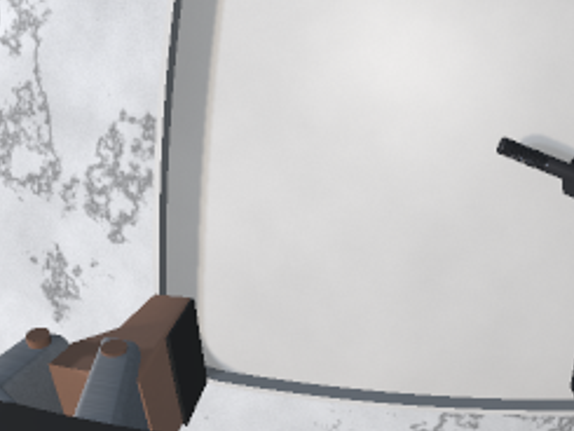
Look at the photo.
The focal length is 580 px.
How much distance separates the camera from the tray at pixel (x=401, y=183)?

I'd estimate 18.6 centimeters.

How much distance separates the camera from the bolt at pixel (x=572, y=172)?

I'd estimate 16.6 centimeters.

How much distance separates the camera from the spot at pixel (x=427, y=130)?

I'd estimate 17.9 centimeters.

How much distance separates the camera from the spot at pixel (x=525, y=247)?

I'd estimate 18.6 centimeters.

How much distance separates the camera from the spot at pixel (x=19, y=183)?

I'd estimate 21.1 centimeters.

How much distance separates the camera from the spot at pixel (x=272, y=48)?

I'd estimate 17.8 centimeters.

